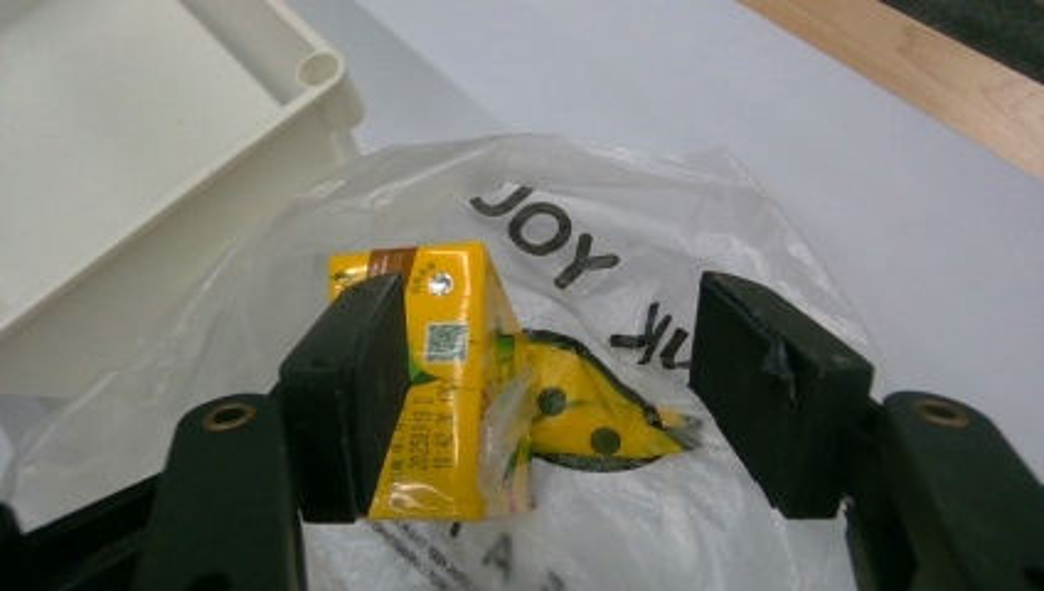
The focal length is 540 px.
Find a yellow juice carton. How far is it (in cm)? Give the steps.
Pixel: (454, 474)
Opposite edges: (416, 248), (462, 518)
Span in the image = √((462 - 416)² + (518 - 248)²) = 274 px
Physical span ≈ 6.3 cm
Depth = focal length · physical span / span in the image = 540 · 6.3 / 274 = 12.4 cm
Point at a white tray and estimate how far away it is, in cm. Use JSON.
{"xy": [183, 107], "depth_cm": 30.1}
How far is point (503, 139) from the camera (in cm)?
17.9
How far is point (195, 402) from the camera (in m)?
0.209
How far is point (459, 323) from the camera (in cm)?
12.5
